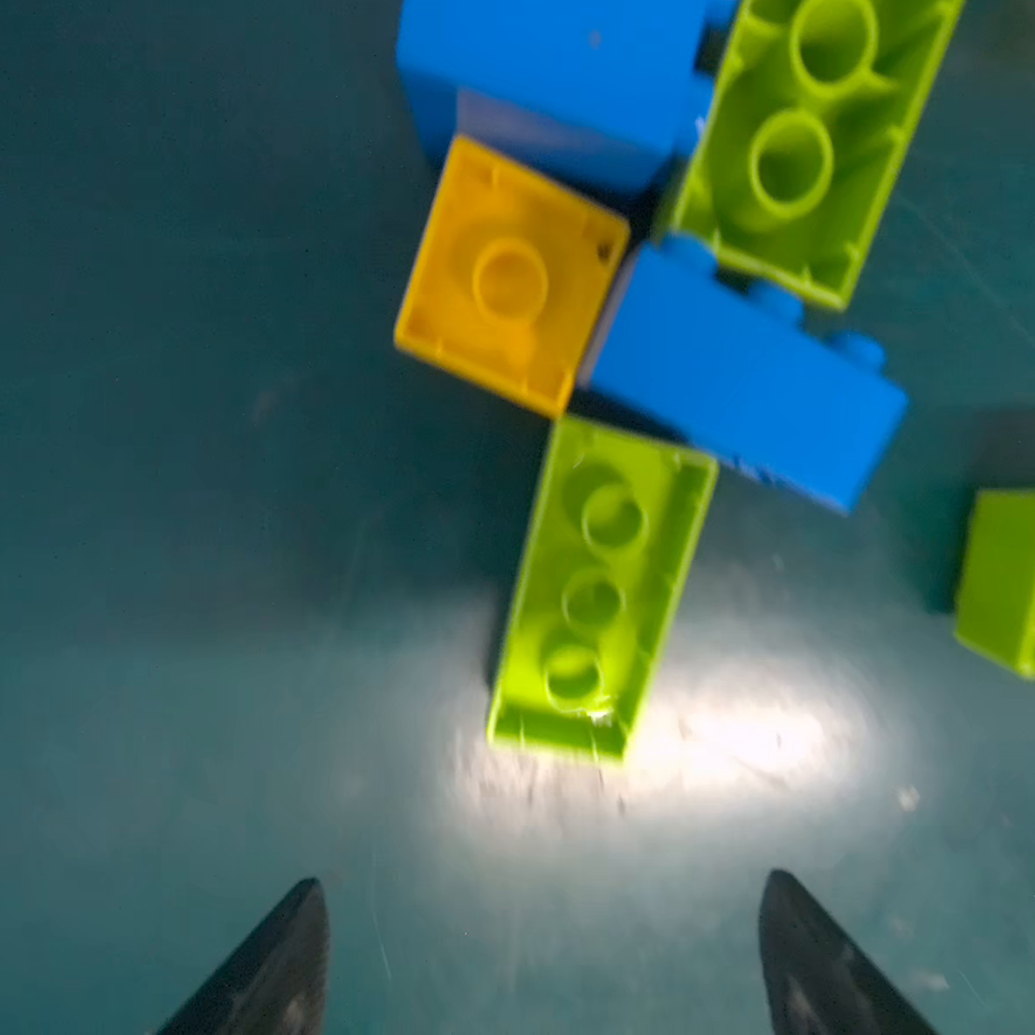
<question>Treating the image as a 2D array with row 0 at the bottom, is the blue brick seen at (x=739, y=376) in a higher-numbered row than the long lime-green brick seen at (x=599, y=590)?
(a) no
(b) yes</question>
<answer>(b)</answer>
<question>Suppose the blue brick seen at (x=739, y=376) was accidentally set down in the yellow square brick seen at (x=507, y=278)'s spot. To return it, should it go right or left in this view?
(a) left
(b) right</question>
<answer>(b)</answer>
